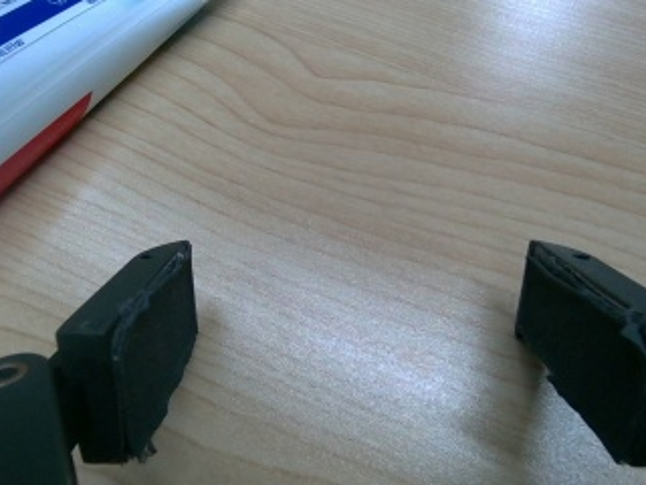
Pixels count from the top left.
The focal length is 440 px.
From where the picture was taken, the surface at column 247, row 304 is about 11 centimetres away.
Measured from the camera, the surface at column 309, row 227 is 12 centimetres away.
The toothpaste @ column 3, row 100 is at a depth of 11 centimetres.
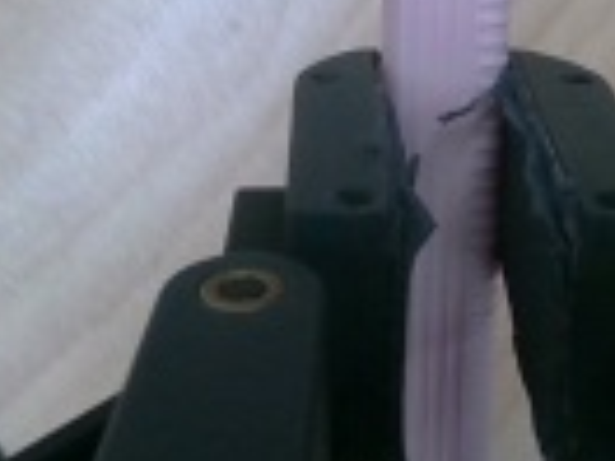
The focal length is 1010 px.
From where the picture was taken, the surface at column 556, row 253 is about 8 centimetres away.
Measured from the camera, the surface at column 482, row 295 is 10 centimetres away.
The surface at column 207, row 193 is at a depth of 16 centimetres.
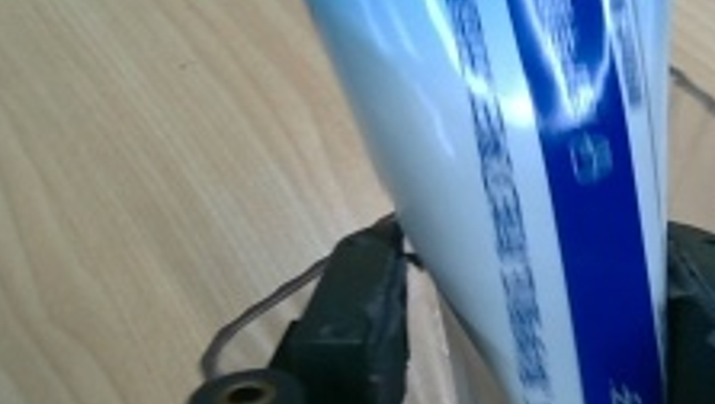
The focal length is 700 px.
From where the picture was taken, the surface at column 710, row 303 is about 7 centimetres away.
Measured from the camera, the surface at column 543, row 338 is 8 centimetres away.
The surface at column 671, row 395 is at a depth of 8 centimetres.
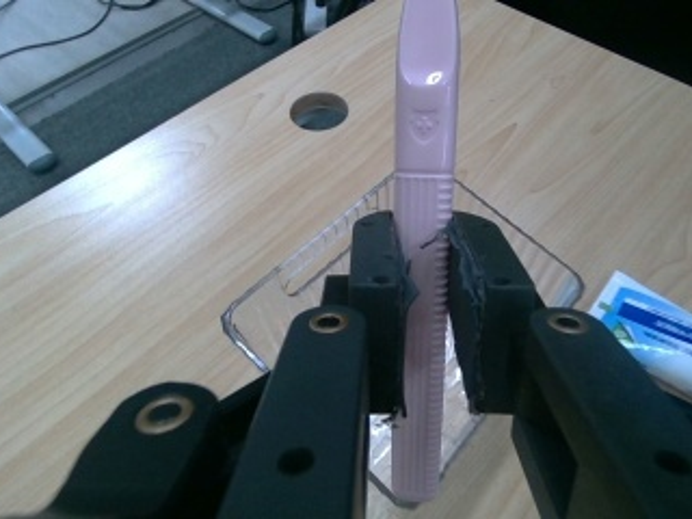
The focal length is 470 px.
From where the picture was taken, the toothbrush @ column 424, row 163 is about 9 centimetres away.
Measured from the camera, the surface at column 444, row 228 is 10 centimetres away.
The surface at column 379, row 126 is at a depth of 39 centimetres.
